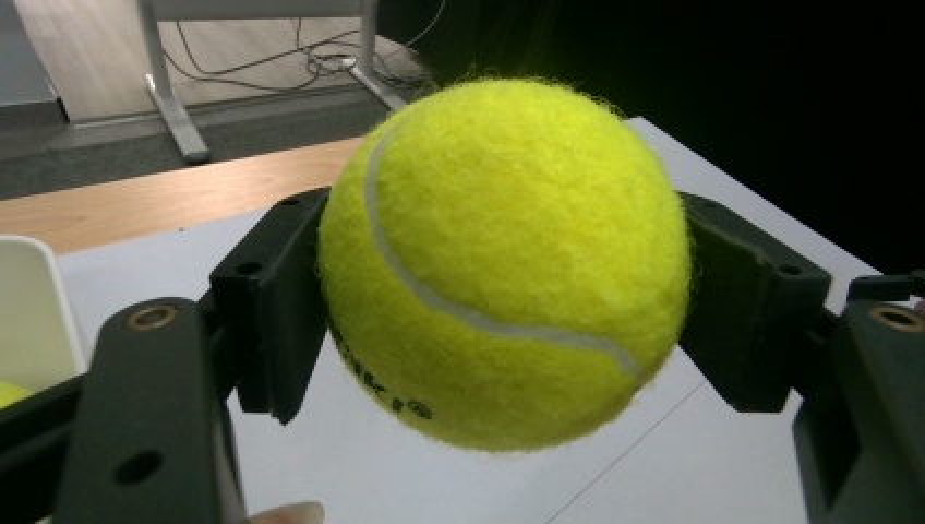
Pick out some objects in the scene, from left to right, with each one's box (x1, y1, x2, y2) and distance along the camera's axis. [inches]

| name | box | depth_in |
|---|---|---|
| white plastic container | [0, 234, 87, 393] | 9.0 |
| gray metal table leg | [137, 0, 212, 164] | 61.7 |
| black cable | [295, 17, 358, 74] | 84.0 |
| gray metal table leg | [349, 0, 406, 109] | 81.0 |

